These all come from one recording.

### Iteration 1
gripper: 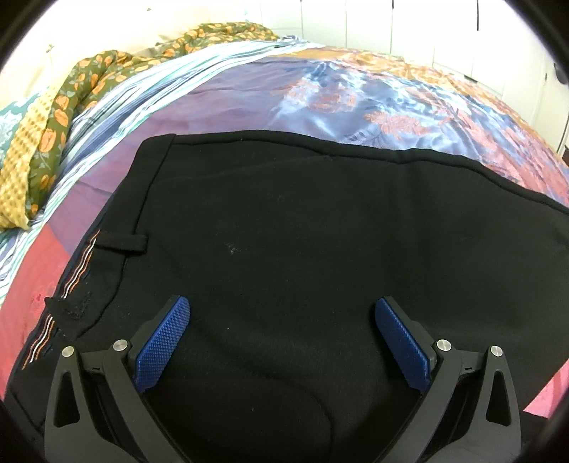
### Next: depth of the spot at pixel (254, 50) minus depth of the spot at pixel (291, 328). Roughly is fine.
Depth difference is 406 millimetres.

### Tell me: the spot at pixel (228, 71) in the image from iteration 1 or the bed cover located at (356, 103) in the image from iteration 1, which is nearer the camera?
the bed cover located at (356, 103) in the image from iteration 1

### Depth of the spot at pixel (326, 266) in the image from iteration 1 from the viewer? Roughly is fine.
Maybe 119 millimetres.


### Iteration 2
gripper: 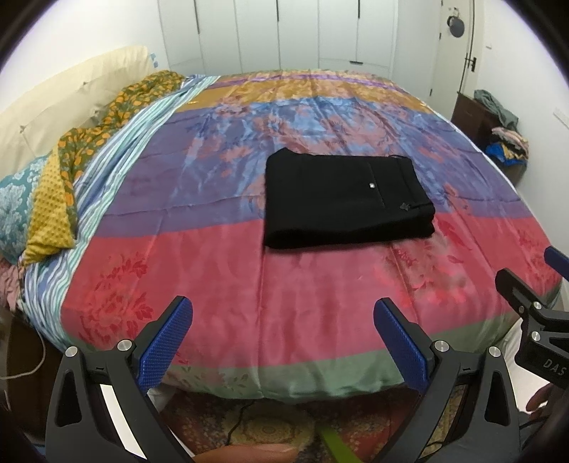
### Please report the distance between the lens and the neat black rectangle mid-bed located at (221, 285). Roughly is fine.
About 298 millimetres.

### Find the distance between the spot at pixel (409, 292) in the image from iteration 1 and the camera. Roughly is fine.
Somewhere near 109 millimetres.

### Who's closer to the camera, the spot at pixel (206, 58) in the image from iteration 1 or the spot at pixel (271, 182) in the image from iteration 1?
The spot at pixel (271, 182) in the image from iteration 1 is closer to the camera.

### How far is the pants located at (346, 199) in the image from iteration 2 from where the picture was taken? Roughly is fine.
It's about 356 millimetres away.

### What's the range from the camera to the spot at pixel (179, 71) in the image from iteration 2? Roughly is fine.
I'd estimate 1574 millimetres.

